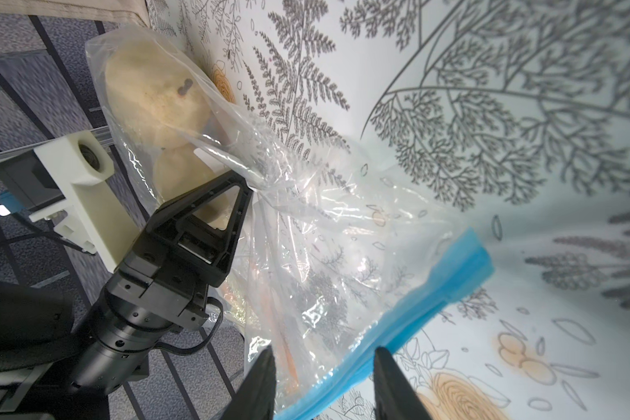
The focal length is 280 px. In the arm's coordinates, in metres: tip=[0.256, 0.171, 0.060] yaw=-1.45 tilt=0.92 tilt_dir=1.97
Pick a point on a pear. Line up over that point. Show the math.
Pear: pixel (152, 86)
Where the gripper would land: (416, 281)
Error right in the picture ≈ -0.196 m
Error up in the picture ≈ 0.037 m
Picture right, in the arm's axes = (cos(yaw), sin(yaw)) = (cos(-1.45), sin(-1.45)) = (0.121, -0.993)
Picture up, in the arm's axes = (-sin(yaw), cos(yaw)) = (0.993, 0.121)
Move = error right * picture right + error up * picture up = -0.196 * (0.121, -0.993) + 0.037 * (0.993, 0.121) = (0.013, 0.199) m
Target = tip + move = (0.256, 0.171) + (0.013, 0.199) = (0.269, 0.370) m
Length of the move = sqrt(0.013^2 + 0.199^2) = 0.199 m
Already lined up (within 0.02 m)? 0.199 >= 0.02, so no
